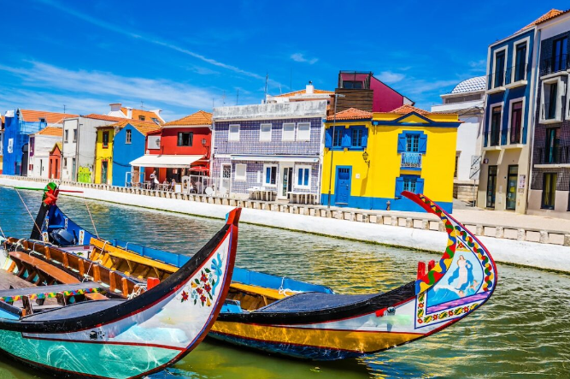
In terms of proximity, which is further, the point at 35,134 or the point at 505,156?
the point at 35,134

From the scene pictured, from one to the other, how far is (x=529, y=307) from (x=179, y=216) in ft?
77.2

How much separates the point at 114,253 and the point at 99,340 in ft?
19.1

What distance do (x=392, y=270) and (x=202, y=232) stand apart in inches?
443

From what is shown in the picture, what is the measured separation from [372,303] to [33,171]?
64737mm

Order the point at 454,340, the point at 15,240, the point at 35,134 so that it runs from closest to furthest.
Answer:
the point at 454,340 → the point at 15,240 → the point at 35,134

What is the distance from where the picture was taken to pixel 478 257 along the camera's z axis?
6301 mm

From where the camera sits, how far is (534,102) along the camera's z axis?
1184 inches

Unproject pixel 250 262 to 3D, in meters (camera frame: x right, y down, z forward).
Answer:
(-1.21, 2.57, 16.81)

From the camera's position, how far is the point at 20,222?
23.9m

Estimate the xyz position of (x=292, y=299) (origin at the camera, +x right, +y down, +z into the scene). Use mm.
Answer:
(136, 1940, 8354)

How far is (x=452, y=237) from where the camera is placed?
634cm

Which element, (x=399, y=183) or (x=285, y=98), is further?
(x=285, y=98)

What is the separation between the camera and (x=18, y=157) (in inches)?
2607

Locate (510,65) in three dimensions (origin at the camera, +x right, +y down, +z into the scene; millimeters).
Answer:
(15377, -8445, 32370)

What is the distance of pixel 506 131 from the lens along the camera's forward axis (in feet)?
106

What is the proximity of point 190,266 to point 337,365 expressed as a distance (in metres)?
3.46

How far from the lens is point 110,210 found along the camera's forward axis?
32674 millimetres

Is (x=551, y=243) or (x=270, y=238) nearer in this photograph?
(x=551, y=243)

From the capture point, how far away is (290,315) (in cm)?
751

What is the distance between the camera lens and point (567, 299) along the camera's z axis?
13461 mm

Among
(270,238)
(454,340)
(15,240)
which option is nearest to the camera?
(454,340)

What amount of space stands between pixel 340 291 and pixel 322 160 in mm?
21127
